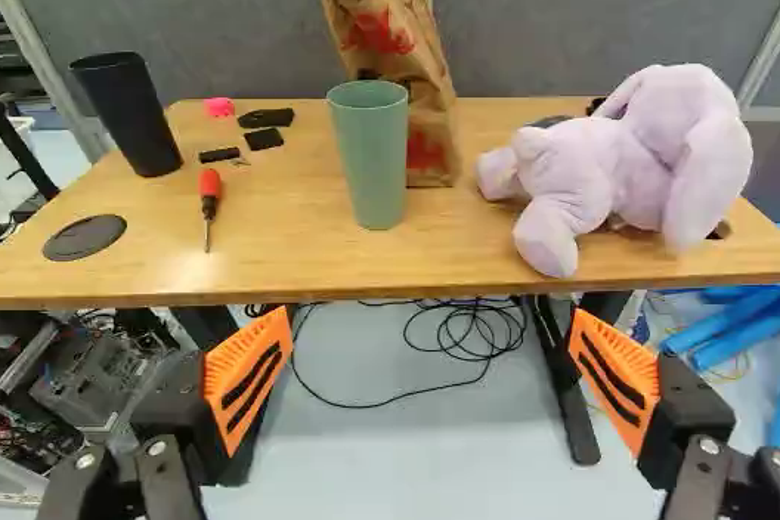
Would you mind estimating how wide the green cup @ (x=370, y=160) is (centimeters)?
7.7 cm
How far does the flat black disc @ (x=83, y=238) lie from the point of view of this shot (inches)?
17.6 in
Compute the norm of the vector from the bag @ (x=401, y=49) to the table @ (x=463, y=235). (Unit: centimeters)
23.0 cm
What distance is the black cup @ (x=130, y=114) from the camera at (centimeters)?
50.1 cm
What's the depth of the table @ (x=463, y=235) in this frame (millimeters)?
453 mm
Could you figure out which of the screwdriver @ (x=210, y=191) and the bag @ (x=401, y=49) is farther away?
the screwdriver
